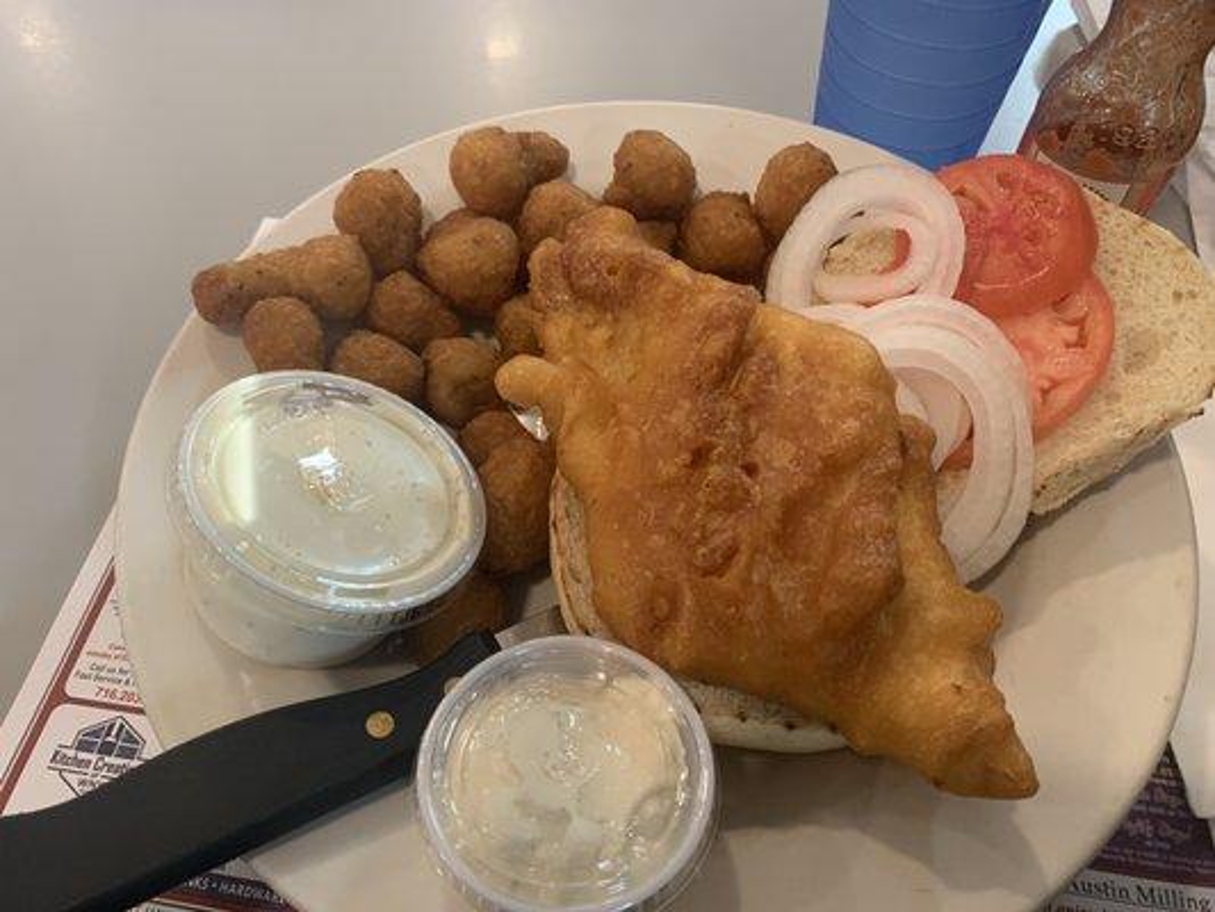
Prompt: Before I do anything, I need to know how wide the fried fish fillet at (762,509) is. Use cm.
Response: Somewhere near 8.5 centimetres.

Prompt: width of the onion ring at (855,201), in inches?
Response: Around 2.0 inches, I'd say.

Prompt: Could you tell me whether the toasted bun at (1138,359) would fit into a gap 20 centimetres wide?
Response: yes

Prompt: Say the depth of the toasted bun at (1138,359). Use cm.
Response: Around 49.2 centimetres.

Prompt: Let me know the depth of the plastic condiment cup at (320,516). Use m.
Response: Roughly 0.442 metres.

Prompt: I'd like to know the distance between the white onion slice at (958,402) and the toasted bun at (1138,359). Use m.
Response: Looks like 0.065 metres.

